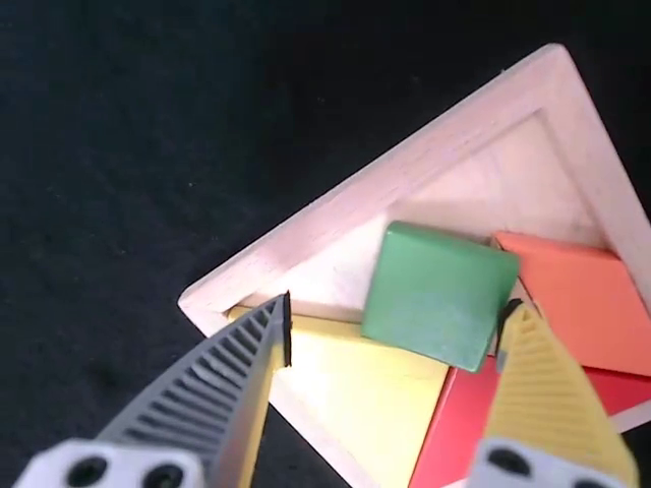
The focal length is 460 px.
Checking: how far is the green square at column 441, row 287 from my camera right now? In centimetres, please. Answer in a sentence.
The estimated depth of the green square at column 441, row 287 from the camera is 13.2 cm.
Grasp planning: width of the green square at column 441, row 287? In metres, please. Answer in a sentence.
To grasp the green square at column 441, row 287, the gripper must open about 0.037 m.
